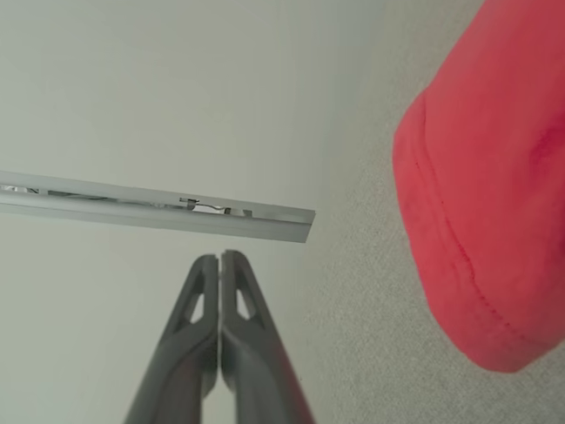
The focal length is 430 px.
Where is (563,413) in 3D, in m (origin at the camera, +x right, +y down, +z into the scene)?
(0.102, 0.074, 0.168)

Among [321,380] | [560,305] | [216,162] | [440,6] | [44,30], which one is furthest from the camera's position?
[216,162]

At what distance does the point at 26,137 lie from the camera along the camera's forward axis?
1.952ft

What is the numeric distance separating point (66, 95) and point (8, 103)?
8.5 cm

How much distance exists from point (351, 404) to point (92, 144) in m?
0.522

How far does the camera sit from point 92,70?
57.8 centimetres

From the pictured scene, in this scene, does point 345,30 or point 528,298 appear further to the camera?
point 345,30

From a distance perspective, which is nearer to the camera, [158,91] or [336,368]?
[336,368]

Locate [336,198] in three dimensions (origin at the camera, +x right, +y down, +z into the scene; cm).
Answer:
(4.6, -1.2, 39.1)

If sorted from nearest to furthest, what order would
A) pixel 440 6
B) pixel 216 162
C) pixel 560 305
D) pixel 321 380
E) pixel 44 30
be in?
pixel 560 305, pixel 440 6, pixel 321 380, pixel 44 30, pixel 216 162

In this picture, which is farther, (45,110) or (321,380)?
(45,110)

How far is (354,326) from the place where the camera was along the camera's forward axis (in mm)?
319

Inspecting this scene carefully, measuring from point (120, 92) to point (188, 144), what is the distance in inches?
4.99

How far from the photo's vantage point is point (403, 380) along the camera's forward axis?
0.253 m

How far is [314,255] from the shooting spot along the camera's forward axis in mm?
422

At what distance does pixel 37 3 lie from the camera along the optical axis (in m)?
0.525

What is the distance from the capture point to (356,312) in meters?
0.319

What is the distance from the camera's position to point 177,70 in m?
0.608

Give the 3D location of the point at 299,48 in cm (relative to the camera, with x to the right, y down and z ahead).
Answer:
(2.2, -23.3, 62.7)

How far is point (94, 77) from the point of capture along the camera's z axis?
0.583m

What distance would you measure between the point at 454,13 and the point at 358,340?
0.704 ft

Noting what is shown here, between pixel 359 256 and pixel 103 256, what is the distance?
529 millimetres

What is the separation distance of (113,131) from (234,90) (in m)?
0.192
